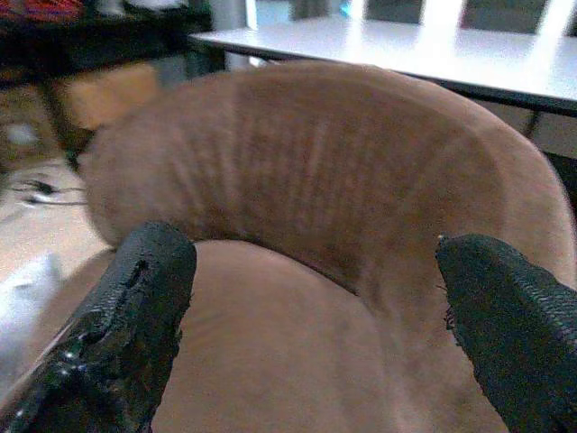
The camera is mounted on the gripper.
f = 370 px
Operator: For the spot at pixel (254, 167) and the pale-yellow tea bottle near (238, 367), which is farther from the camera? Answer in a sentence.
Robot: I can't tell, because I don't see any pale-yellow tea bottle.
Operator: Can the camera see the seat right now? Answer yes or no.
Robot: Yes
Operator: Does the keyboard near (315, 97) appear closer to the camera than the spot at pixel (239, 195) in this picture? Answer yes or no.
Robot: I don't see a keyboard.
